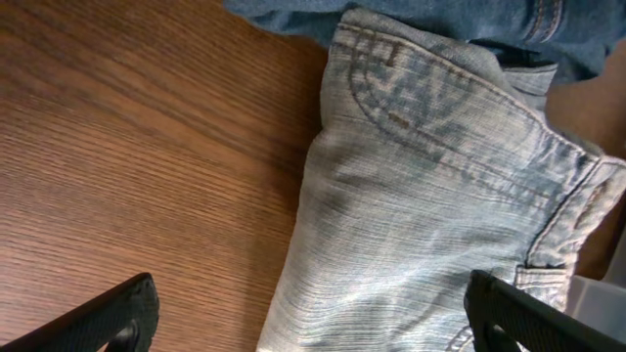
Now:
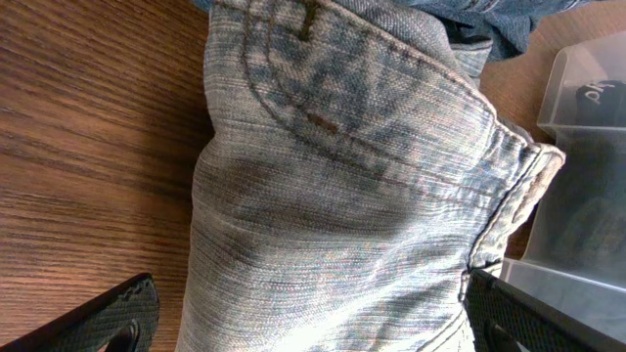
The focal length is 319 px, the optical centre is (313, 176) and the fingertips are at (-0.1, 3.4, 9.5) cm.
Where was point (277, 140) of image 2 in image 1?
[367, 129]
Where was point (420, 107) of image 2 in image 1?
[469, 111]
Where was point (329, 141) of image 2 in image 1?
[402, 132]
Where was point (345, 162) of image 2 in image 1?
[413, 148]
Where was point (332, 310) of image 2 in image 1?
[396, 263]
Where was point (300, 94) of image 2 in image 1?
[385, 100]
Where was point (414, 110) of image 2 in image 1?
[464, 114]
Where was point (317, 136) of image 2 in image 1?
[394, 128]
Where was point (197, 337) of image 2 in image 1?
[299, 262]
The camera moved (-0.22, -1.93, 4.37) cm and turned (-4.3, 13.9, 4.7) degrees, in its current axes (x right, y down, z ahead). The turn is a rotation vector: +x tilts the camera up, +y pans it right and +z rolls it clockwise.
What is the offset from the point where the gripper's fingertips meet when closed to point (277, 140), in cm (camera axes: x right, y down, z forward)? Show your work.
In image 1: (367, 129)
Lens distortion: small
With the camera's turn undone = (367, 129) rotated by (4.3, -13.9, -4.7) degrees = (284, 104)
Parallax in y = 104 - 140 = -36 px
Pixels from centre = 104 - 176 = -72 px
Depth = (focal length * move down - pixels from centre * move ahead) / parallax = (319 * (-1.93) - (-72) * 4.37) / (-36) = (-615.67 - (-314.64)) / (-36) = -301.03 / (-36) = 8.4 cm
Right of the camera = (x - centre x) * depth / focal length = (277 - 313) * 8.4 / 319 = -0.9 cm
Down from the camera = (y - centre y) * depth / focal length = (140 - 176) * 8.4 / 319 = -0.9 cm
From the fingertips = (right, down, depth) - fingertips = (-0.9, -0.9, 8.4) - (-0.1, 3.4, 9.5) = (-0.8, -4.3, -1.1) cm
Between the fingers? no
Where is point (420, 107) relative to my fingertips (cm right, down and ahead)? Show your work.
In image 1: (469, 111)
Lens distortion: small
With the camera's turn undone = (469, 111) rotated by (4.3, -13.9, -4.7) degrees = (377, 83)
Parallax in x = 377 - 420 = -43 px
Pixels from centre = 377 - 313 = 64 px
Depth = (focal length * move right - pixels from centre * move ahead) / parallax = (319 * (-0.22) - 64 * 4.37) / (-43) = (-70.18 - 279.68) / (-43) = -349.86 / (-43) = 8.1 cm
Right of the camera = (x - centre x) * depth / focal length = (420 - 313) * 8.1 / 319 = 2.7 cm
Down from the camera = (y - centre y) * depth / focal length = (107 - 176) * 8.1 / 319 = -1.8 cm
From the fingertips = (right, down, depth) - fingertips = (2.7, -1.8, 8.1) - (-0.1, 3.4, 9.5) = (2.8, -5.2, -1.4) cm
Between the fingers? no
